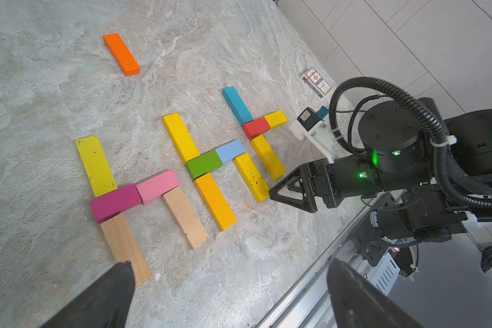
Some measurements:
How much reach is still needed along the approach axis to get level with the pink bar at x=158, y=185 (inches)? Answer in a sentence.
The forward distance from the fingertips along the gripper's axis to the pink bar at x=158, y=185 is 7.9 in.
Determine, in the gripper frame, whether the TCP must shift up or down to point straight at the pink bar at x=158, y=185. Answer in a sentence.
In the end effector's frame, pointing straight at the pink bar at x=158, y=185 requires the gripper to move down.
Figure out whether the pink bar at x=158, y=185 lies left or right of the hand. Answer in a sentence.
The pink bar at x=158, y=185 is positioned to the gripper's left.
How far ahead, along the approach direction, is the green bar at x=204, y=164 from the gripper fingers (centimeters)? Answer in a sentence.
The forward distance from the fingertips along the gripper's axis to the green bar at x=204, y=164 is 25.1 cm.
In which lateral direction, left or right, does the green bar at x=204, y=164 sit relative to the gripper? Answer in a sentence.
For alignment with the green bar at x=204, y=164, the direction of travel is left.
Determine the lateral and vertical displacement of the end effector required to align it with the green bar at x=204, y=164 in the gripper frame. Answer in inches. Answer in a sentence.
To center the green bar at x=204, y=164 on the tool axis, the gripper moves 1.9 in left and 3.9 in down.
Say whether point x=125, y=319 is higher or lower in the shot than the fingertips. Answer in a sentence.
In the shot, point x=125, y=319 appears lower than the fingertips.
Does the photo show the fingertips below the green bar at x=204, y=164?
Yes.
